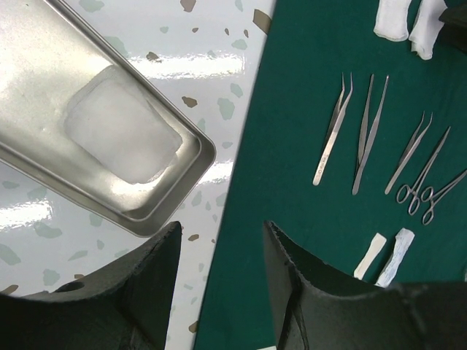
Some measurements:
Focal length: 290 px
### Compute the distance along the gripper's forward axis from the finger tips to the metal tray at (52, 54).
approx. 9.2 cm

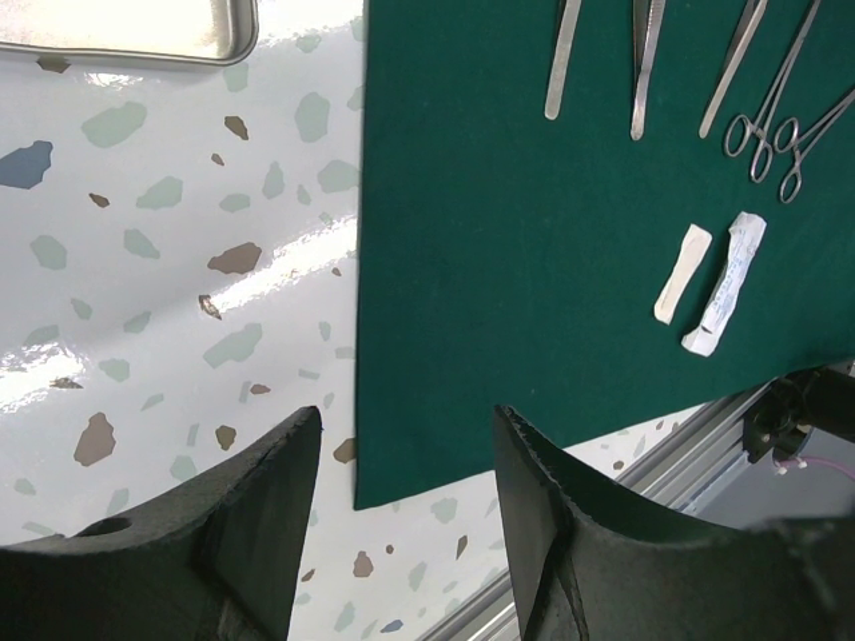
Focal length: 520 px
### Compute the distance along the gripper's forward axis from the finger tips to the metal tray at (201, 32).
approx. 11.2 cm

